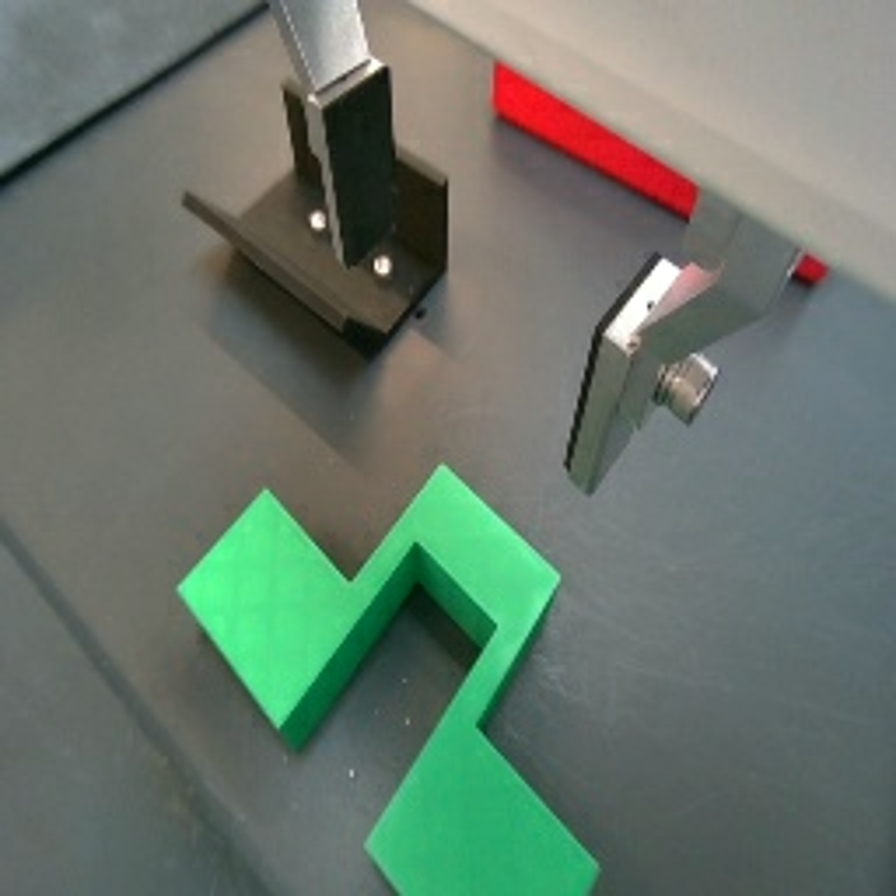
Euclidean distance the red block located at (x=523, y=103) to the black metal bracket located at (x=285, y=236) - 17.9 cm.
